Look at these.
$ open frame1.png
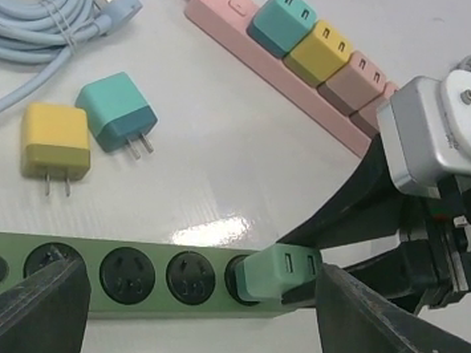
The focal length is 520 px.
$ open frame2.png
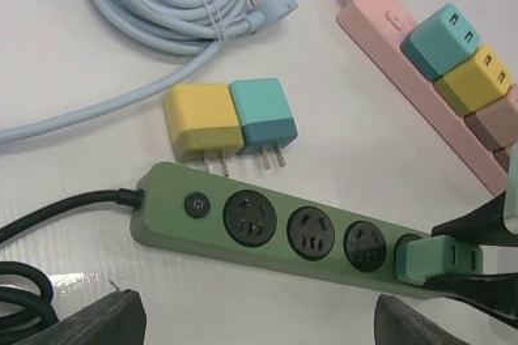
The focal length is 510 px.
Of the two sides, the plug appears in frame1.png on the left.
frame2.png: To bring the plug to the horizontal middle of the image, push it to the left.
